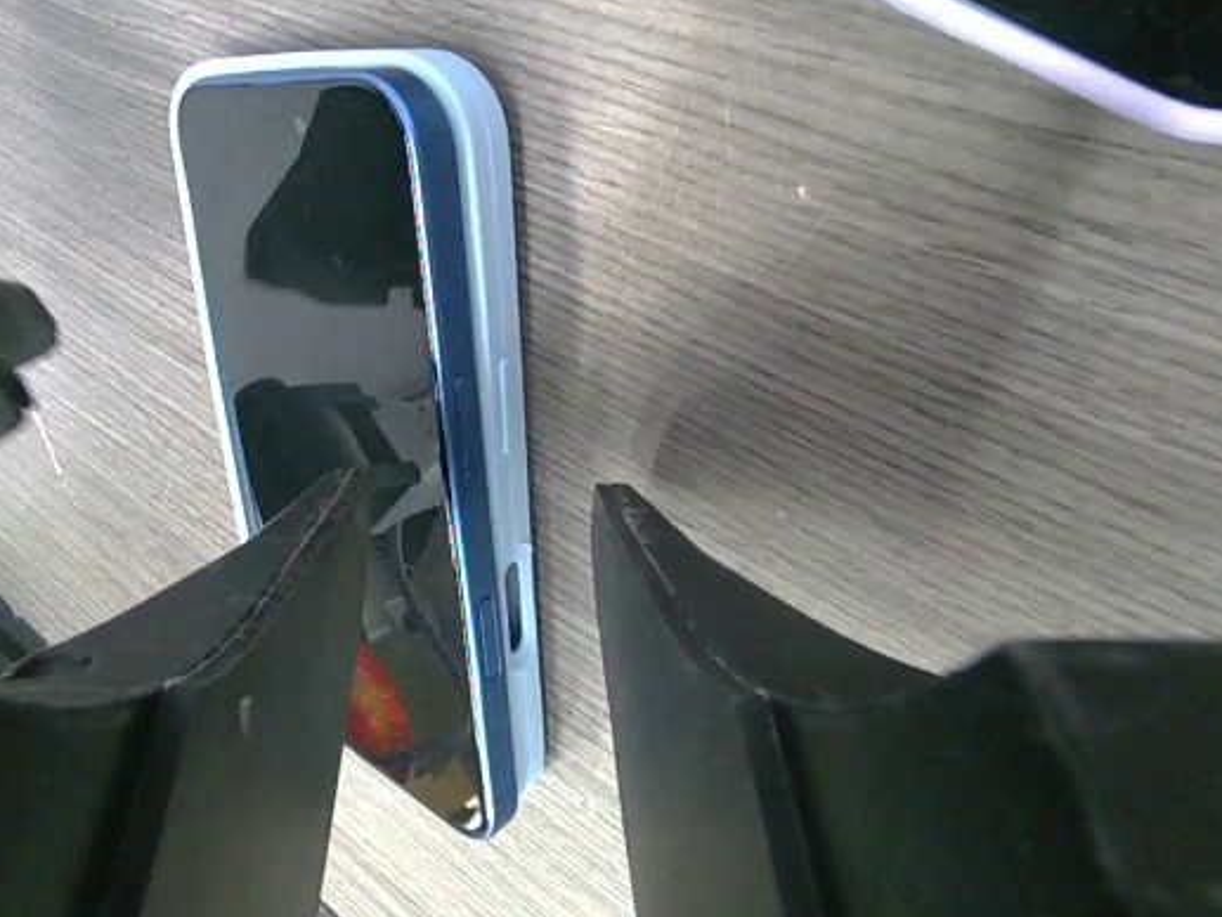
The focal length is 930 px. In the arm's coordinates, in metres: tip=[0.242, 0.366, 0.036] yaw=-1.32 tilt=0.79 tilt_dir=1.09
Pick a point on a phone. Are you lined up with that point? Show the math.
Phone: at (343, 178)
Where the gripper would land if lowered vertically: (526, 471)
Gap right in the picture ≈ -0.028 m
Gap up in the picture ≈ 0.049 m
Picture right, in the arm's axes = (cos(yaw), sin(yaw)) = (cos(-1.32), sin(-1.32)) = (0.248, -0.969)
Picture up, in the arm's axes = (-sin(yaw), cos(yaw)) = (0.969, 0.248)
Move = gap right × picture right + gap up × picture up = -0.028 × (0.248, -0.969) + 0.049 × (0.969, 0.248) = (0.041, 0.039) m
New position = tip + move = (0.242, 0.366) + (0.041, 0.039) = (0.283, 0.405) m
Length of the move = √(0.041² + 0.039²) = 0.057 m
Lined up (within 0.02 m)? 0.057 ≥ 0.02, so no
